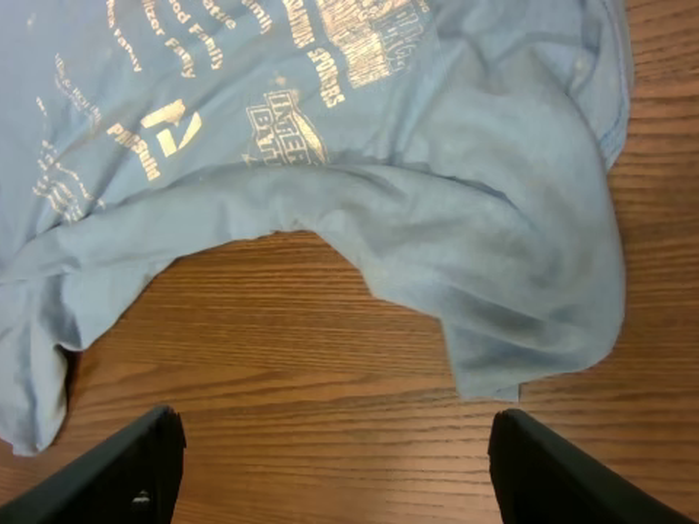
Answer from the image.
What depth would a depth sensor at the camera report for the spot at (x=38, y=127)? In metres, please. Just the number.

0.389

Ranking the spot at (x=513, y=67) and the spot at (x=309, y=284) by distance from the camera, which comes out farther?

spot at (x=309, y=284)

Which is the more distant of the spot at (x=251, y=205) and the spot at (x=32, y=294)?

spot at (x=32, y=294)

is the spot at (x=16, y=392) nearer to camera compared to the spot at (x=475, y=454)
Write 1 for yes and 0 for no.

0

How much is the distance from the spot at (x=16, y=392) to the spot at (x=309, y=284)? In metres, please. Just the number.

0.309

